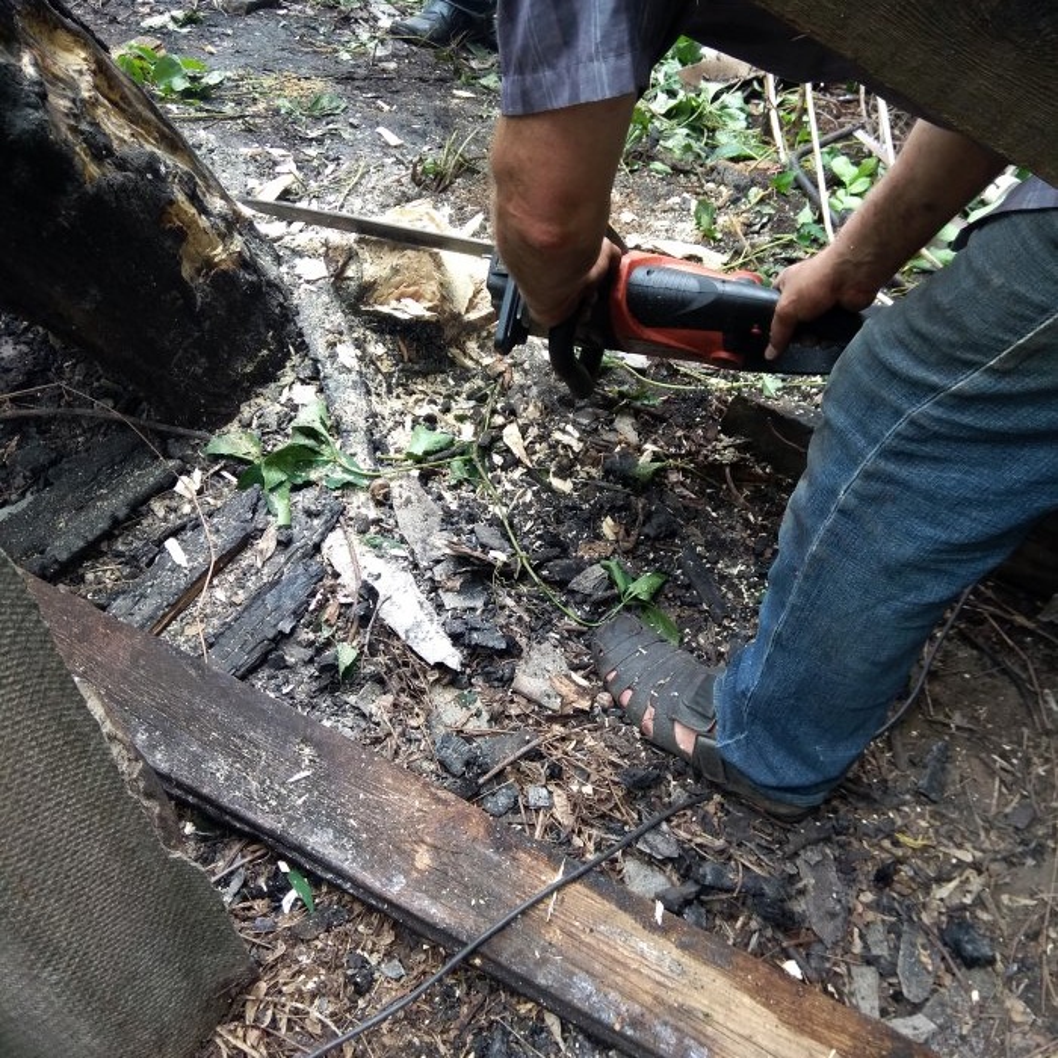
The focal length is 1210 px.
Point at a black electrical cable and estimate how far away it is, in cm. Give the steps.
Location: (510, 921)
Edge pixels: (304, 1057), (709, 791)
Apparent size = sqrt((709 - 304)**2 + (1057 - 791)**2) = 485 px
Actual size ~ 40.6 cm
Distance from the camera = focal length * actual size / apparent size = 1210 * 40.6 / 485 = 101.3 cm
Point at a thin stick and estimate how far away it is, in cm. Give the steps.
Location: (818, 163)
Edge pixels: (806, 83), (830, 241)
Apparent size = sqrt((830 - 806)**2 + (241 - 83)**2) = 160 px
Actual size ~ 21.8 cm
Distance from the camera = focal length * actual size / apparent size = 1210 * 21.8 / 160 = 164.9 cm
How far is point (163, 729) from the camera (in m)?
1.107
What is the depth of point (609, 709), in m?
1.228
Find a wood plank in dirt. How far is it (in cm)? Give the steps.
Location: (201, 564)
Edge pixels: (127, 623), (262, 498)
Apparent size = sqrt((262 - 127)**2 + (623 - 498)**2) = 184 px
Actual size ~ 19.3 cm
Distance from the camera = focal length * actual size / apparent size = 1210 * 19.3 / 184 = 126.9 cm
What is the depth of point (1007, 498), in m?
0.901
